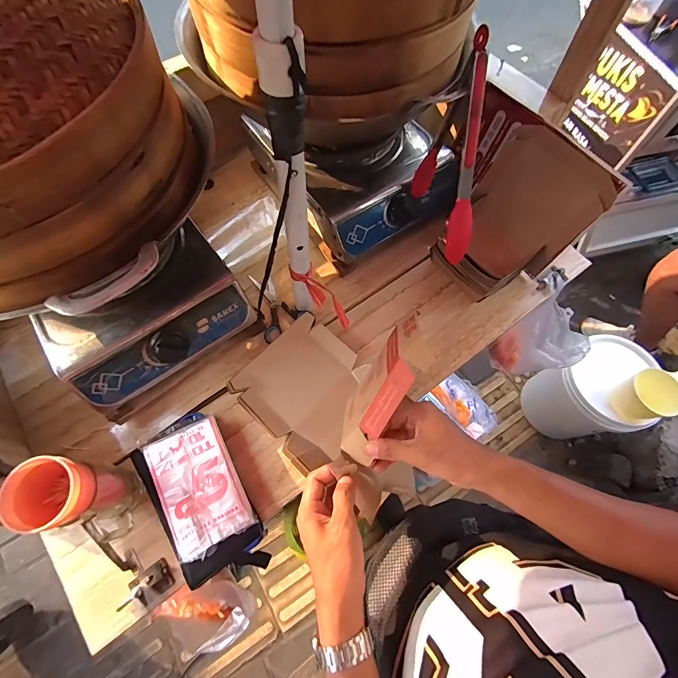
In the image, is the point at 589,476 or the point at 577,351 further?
the point at 589,476

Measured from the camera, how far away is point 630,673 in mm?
241

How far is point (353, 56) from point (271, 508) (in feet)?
1.965

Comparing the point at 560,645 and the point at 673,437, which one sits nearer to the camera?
the point at 560,645

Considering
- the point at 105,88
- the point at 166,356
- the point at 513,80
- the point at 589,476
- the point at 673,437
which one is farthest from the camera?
the point at 589,476

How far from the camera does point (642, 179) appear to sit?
1274 mm

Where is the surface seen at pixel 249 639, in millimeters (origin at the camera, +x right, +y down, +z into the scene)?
(-271, 903, 1107)

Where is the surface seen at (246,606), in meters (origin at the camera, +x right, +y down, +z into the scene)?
(-0.138, 0.400, 0.550)

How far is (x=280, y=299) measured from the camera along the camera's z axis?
26.36 inches

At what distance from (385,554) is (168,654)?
1.078m

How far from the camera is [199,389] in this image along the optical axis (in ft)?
1.976

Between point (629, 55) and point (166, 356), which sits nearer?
point (166, 356)

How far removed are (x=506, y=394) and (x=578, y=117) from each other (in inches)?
38.41

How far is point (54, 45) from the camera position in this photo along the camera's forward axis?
1.055 ft

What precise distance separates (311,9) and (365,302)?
0.415 metres

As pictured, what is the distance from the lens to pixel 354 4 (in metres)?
0.383

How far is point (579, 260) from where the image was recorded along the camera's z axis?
0.702 metres

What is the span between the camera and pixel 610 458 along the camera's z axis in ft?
4.319

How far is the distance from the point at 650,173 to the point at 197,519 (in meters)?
1.691

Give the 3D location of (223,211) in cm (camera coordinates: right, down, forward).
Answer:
(-23.9, -26.4, 76.3)

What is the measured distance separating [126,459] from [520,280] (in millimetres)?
730

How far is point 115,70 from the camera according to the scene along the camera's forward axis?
33.6 cm

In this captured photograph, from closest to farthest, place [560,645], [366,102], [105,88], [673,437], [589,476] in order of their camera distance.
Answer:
[560,645], [105,88], [366,102], [673,437], [589,476]
